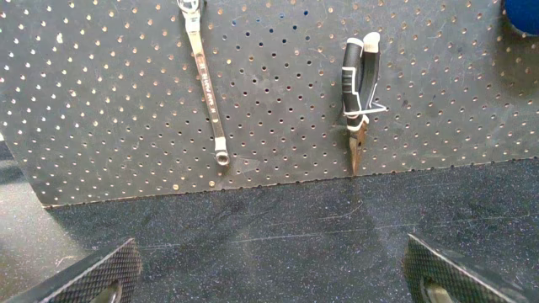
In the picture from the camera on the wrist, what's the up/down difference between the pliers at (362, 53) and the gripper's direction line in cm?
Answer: up by 3.9 cm
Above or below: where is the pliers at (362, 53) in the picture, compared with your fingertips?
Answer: above
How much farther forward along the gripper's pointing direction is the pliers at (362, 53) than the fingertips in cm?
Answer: 23.9 cm
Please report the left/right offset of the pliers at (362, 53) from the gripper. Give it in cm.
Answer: right by 8.9 cm
